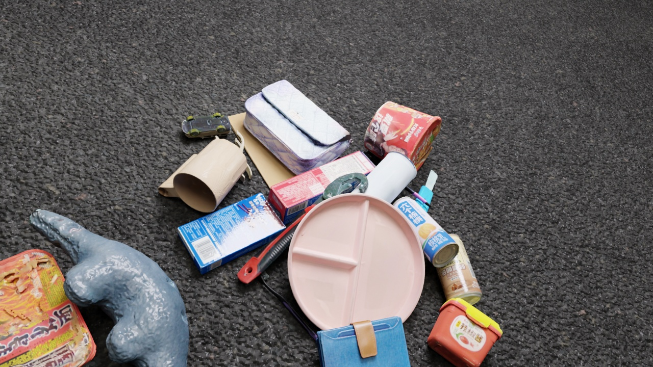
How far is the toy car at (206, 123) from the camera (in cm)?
89.8
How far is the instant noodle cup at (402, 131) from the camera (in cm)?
93.4
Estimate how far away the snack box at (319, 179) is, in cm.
85.8
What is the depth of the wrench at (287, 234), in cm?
77.2
